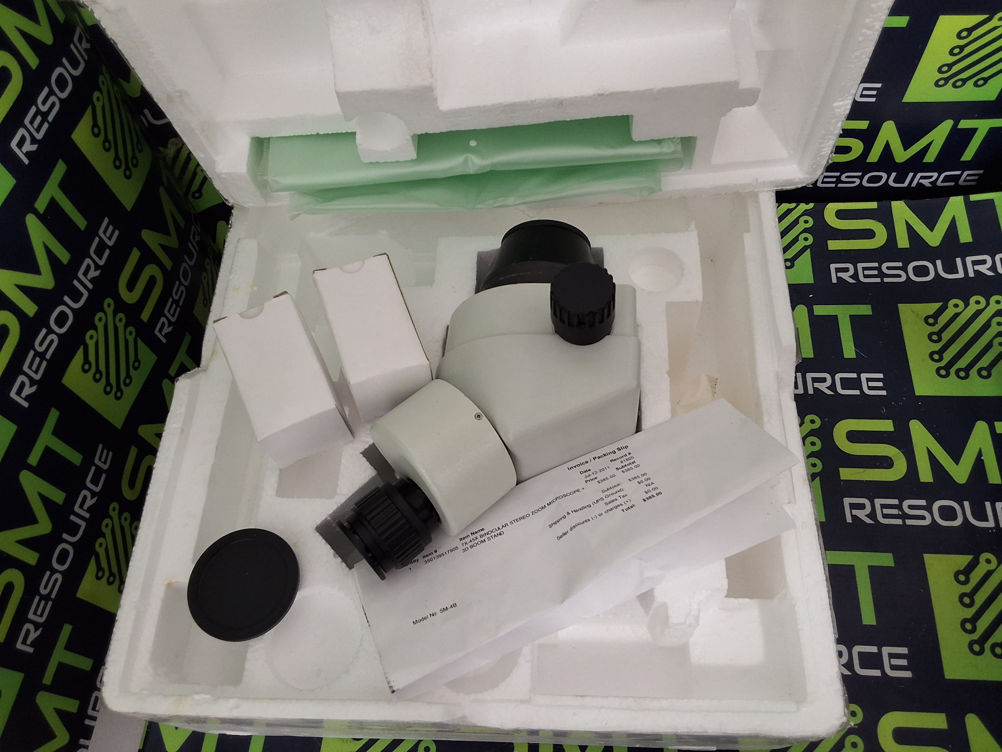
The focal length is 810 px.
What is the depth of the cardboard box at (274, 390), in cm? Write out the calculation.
Edge pixels: (252, 308), (312, 454)
True span ≈ 8.4 cm
Apparent span = √((312 − 252)² + (454 − 308)²) = 158 px
Distance from the camera = focal length × true span / apparent span = 810 × 8.4 / 158 = 43.1 cm
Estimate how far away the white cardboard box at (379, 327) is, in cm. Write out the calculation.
Edge pixels: (347, 264), (399, 404)
True span ≈ 8.1 cm
Apparent span = √((399 − 347)² + (404 − 264)²) = 149 px
Distance from the camera = focal length × true span / apparent span = 810 × 8.1 / 149 = 44.0 cm
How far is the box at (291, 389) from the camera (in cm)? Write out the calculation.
Edge pixels: (252, 309), (312, 454)
True span ≈ 8.4 cm
Apparent span = √((312 − 252)² + (454 − 309)²) = 157 px
Distance from the camera = focal length × true span / apparent span = 810 × 8.4 / 157 = 43.3 cm
